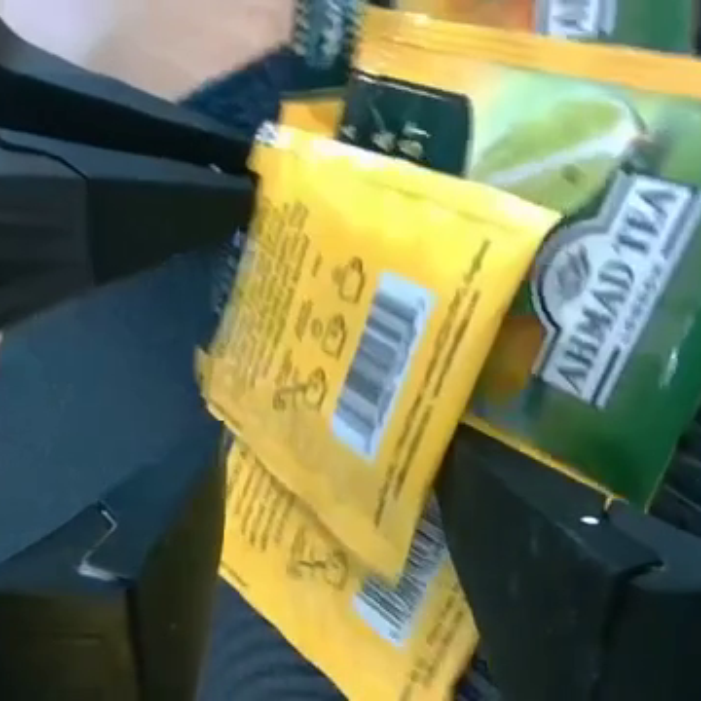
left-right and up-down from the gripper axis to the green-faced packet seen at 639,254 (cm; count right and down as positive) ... (4.1, -3.7)
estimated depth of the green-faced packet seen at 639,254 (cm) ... 9.0
